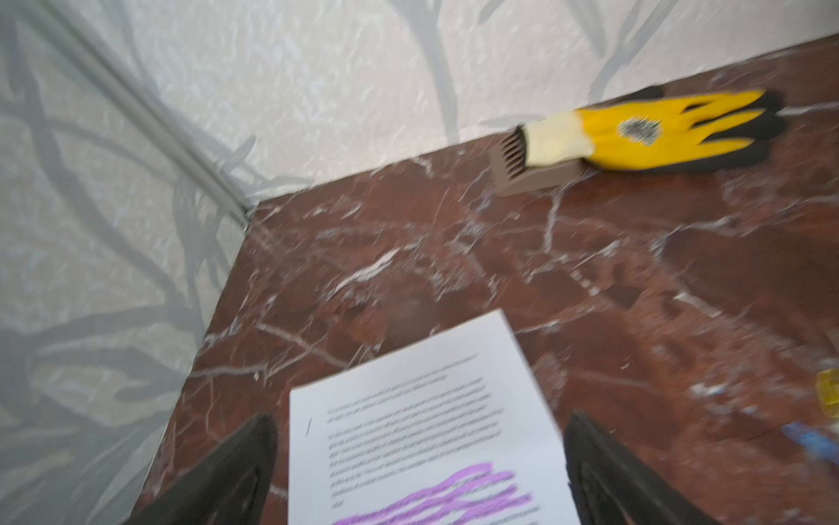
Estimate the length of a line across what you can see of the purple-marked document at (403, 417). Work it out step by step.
Real size ~ 22.7 cm
Endpoints: (289, 417), (552, 417)
Size in the image = 552 - 289 = 263 px
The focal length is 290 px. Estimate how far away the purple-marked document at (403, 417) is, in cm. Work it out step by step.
Depth = focal length * real size / size in the image = 290 * 22.7 / 263 = 25.0 cm
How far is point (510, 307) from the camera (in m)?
0.28
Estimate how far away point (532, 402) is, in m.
0.23
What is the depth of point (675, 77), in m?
0.40
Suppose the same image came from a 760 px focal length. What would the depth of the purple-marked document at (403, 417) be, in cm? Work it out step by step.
Depth = focal length * real size / size in the image = 760 * 22.7 / 263 = 65.6 cm
